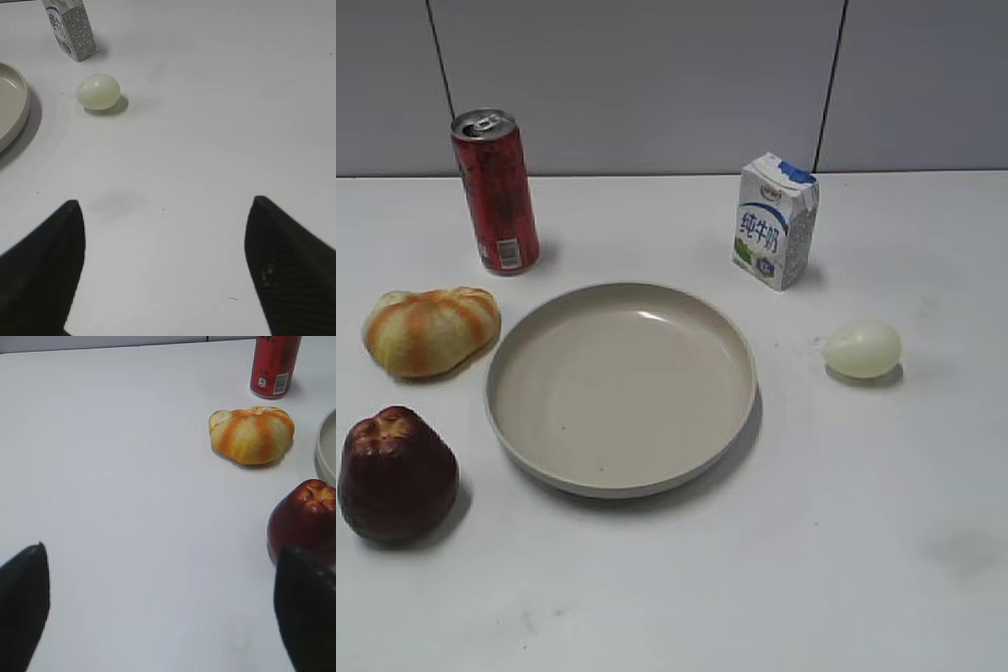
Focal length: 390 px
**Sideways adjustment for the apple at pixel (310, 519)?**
Right: 0.136 m

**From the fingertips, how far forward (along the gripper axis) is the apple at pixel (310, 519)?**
0.203 m

